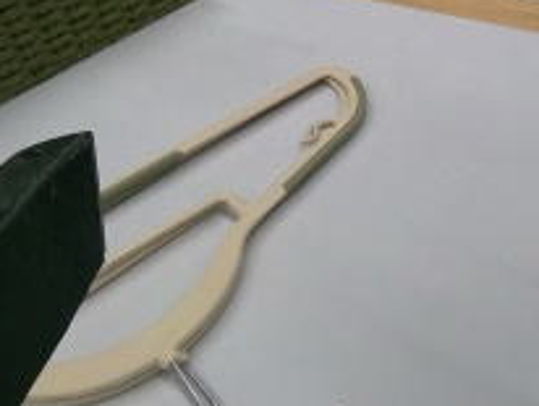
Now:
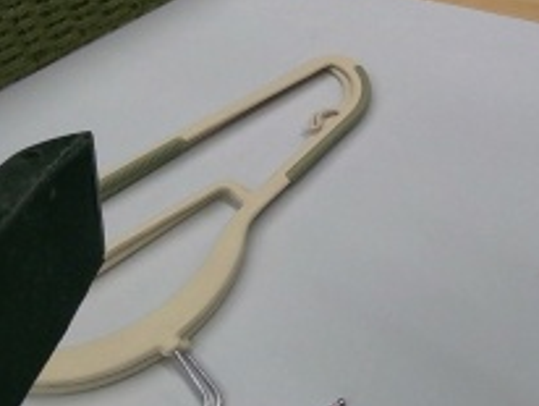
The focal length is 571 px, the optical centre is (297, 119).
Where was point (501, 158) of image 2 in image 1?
[496, 167]
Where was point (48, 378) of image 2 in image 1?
[47, 392]
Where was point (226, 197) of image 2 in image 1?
[223, 210]
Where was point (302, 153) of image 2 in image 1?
[299, 164]
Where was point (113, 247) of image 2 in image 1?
[111, 261]
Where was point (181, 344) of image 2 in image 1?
[180, 357]
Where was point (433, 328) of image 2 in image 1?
[429, 337]
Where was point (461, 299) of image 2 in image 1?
[458, 308]
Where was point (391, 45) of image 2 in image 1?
[386, 56]
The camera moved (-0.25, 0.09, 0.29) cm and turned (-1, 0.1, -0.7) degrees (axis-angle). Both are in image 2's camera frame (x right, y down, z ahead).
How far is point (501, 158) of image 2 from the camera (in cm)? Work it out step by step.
Match in image 1: (496, 167)
Lens distortion: small
With the camera's turn undone = (496, 167) rotated by (1, -0.1, 0.7) degrees = (494, 159)
Parallax in x = 494 − 501 = -7 px, too small to triangulate
Depth ≈ 31.6 cm
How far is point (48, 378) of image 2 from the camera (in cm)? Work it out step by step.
Match in image 1: (47, 392)
Lens distortion: small
With the camera's turn undone = (47, 392) rotated by (1, -0.1, 0.7) degrees = (45, 377)
Parallax in x = 45 − 48 = -3 px, too small to triangulate
Depth ≈ 24.0 cm
